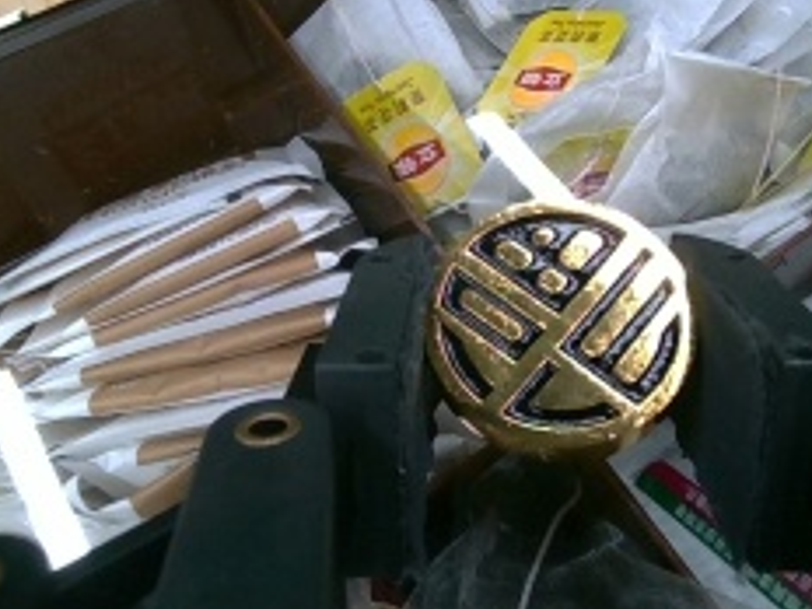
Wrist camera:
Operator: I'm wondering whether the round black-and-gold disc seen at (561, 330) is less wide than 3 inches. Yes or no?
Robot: Yes
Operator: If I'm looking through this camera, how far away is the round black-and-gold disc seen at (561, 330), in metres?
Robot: About 0.087 metres
